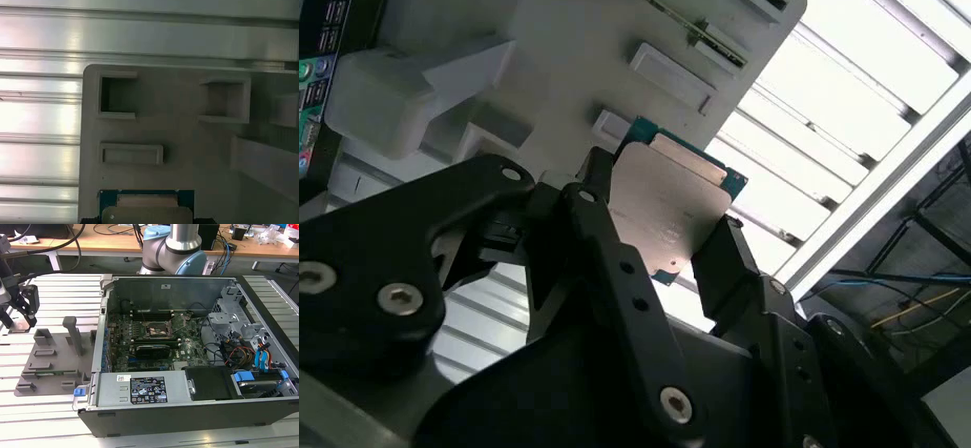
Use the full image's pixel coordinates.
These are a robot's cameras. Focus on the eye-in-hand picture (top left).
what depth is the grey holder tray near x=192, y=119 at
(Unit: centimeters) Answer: 30.1 cm
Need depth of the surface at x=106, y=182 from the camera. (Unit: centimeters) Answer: 29.4 cm
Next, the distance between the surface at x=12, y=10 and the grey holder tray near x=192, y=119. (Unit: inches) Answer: 7.8 in
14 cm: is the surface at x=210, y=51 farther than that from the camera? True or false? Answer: true
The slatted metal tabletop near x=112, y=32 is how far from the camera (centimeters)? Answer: 29.6 cm
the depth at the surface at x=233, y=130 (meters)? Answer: 0.305 m
